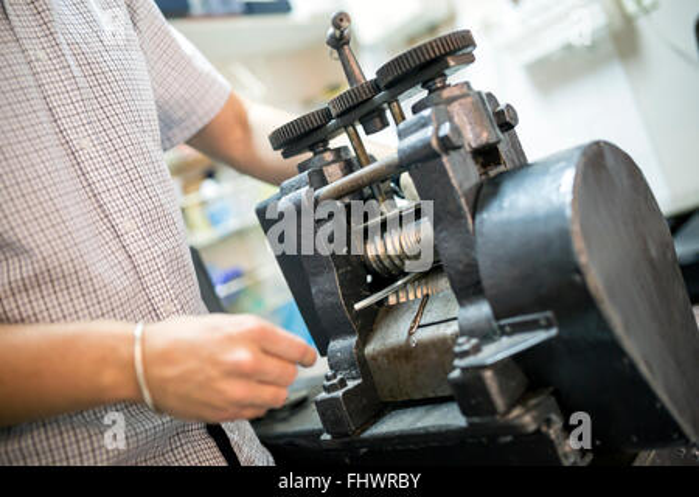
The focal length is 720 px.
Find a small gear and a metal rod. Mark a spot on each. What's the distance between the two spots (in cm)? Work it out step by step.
Small gear: at (424, 56), depth ≈ 54.2 cm
Metal rod: at (361, 179), depth ≈ 57.8 cm
Offset across the image ≈ 10.1 cm
Depth offset = 57.8 - 54.2 = 3.6 cm
Straight-line distance = √(offset across the image² + depth offset²) = √(10.1² + 3.6²) = 10.7 cm
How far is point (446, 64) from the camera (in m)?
0.547
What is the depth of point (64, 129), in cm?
65.2
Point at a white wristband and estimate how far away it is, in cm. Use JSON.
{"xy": [140, 365], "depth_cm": 52.7}
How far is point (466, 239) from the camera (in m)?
0.529
